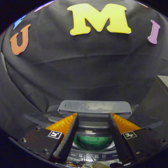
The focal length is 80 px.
For this image, determine the depth of the surface at column 128, row 80. Answer in cm. Tell me briefly.
Answer: It's roughly 60.0 cm from the lens.
the depth at the surface at column 129, row 133 (cm)? Tell me briefly.
Answer: Roughly 6.0 cm.
How far does the camera sit from the black cloth wall at column 88, row 70 (cm)? Tell me briefly.
Answer: 55.4 cm, roughly.
Which lies at a shorter distance from the camera: the surface at column 151, row 57 or the surface at column 140, row 96? Tell me briefly.
Answer: The surface at column 151, row 57 is the nearer one.
How long would a straight line from the surface at column 129, row 123 to the black cloth wall at column 88, row 70 be (cm)? Tell me briefly.
Answer: Straight line: 50.3 cm.
What's the range from the camera to the surface at column 75, row 99 (cm)? Tell me briefly.
Answer: Around 80.8 cm.
